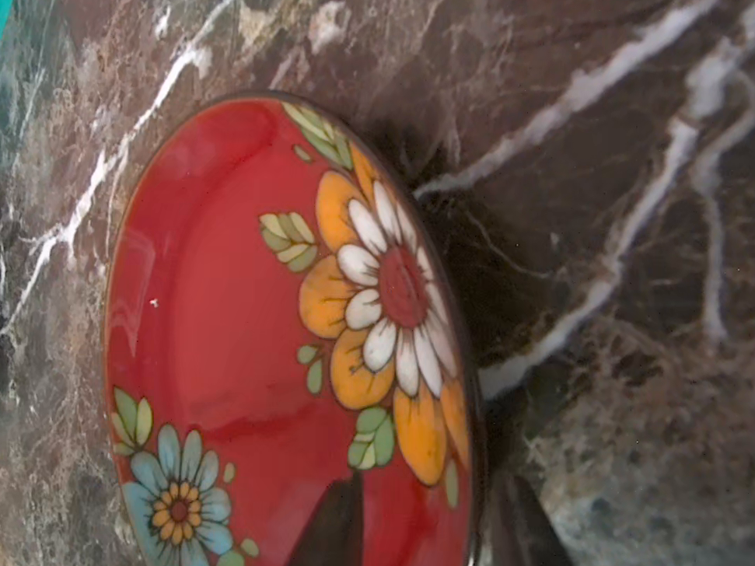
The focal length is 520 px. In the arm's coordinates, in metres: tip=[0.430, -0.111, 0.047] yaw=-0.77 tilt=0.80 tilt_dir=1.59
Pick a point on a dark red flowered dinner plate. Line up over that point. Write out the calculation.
Dark red flowered dinner plate: at (290, 373)
Spot straight below the gripper: (461, 482)
Offset right in the image ≈ -0.066 m
Offset up in the image ≈ 0.009 m
Image right, in the arm's axes = (cos(yaw), sin(yaw)) = (cos(-0.77), sin(-0.77)) = (0.718, -0.696)
Image up, in the arm's axes = (-sin(yaw), cos(yaw)) = (0.696, 0.718)
Move = offset right × image right + offset up × image up = -0.066 × (0.718, -0.696) + 0.009 × (0.696, 0.718) = (-0.041, 0.052) m
Target = tip + move = (0.430, -0.111) + (-0.041, 0.052) = (0.389, -0.059) m
Length of the move = √((-0.041)² + 0.052²) = 0.066 m
Already lined up (within 0.02 m)? 0.066 ≥ 0.02, so no
